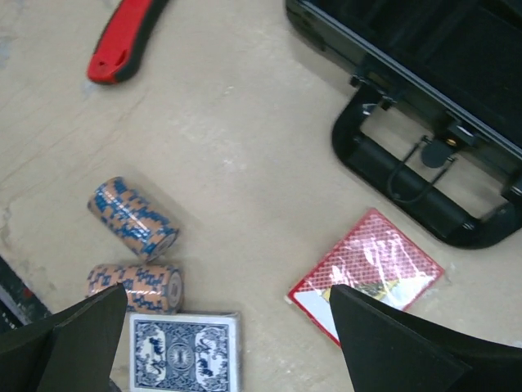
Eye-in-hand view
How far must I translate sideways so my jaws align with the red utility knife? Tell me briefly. 9.6cm to the left to line up with the red utility knife.
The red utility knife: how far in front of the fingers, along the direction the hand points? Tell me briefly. 22.1cm more.
